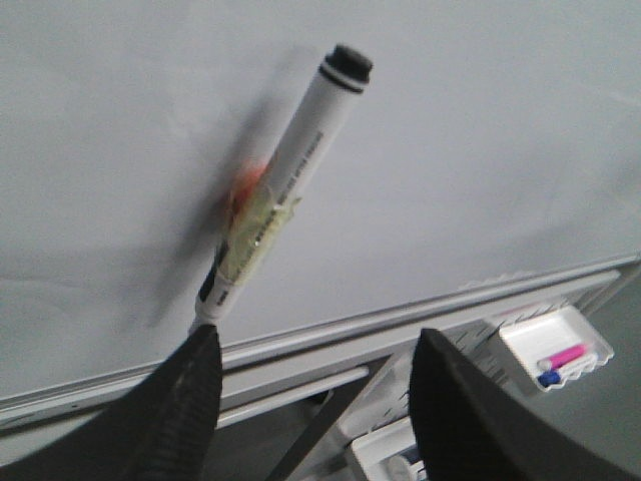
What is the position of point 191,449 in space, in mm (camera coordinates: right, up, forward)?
(-23, -41, 89)

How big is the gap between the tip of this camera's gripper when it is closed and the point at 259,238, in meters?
0.063

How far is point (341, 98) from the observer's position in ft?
0.476

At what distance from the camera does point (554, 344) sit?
655mm

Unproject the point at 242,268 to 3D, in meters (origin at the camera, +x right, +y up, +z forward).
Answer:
(-0.028, -0.017, 0.177)

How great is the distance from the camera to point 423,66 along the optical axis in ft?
0.600

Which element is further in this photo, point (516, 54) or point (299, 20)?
point (516, 54)

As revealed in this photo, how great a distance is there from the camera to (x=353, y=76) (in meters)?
0.142

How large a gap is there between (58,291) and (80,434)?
119 mm

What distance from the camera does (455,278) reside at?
0.378 m

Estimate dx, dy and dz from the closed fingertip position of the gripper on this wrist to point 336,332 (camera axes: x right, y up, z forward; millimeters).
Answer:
(10, -41, 210)

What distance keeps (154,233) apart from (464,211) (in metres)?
0.187

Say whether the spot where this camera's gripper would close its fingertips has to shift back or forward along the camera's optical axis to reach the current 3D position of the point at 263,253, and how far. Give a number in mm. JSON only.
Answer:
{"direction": "forward", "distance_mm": 60}

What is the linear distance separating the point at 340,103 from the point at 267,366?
0.773 ft

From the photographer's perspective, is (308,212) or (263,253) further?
(308,212)

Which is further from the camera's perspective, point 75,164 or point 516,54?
point 516,54

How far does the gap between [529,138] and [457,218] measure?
0.198 feet

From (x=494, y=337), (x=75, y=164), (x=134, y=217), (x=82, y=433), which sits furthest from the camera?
(x=494, y=337)

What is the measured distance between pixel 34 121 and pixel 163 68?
1.37 inches

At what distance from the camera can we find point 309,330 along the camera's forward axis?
0.311 m

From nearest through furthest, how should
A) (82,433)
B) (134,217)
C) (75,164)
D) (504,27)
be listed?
(82,433), (75,164), (134,217), (504,27)

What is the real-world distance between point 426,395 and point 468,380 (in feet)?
0.054

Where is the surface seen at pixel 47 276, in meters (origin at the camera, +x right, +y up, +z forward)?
(-0.091, -0.018, 0.166)

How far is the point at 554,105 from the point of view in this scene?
25.5cm

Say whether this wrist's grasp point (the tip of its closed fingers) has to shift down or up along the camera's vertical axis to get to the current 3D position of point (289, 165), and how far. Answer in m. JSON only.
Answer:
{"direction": "up", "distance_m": 0.050}

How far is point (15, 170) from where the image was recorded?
0.133 m

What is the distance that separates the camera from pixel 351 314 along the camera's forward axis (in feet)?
1.074
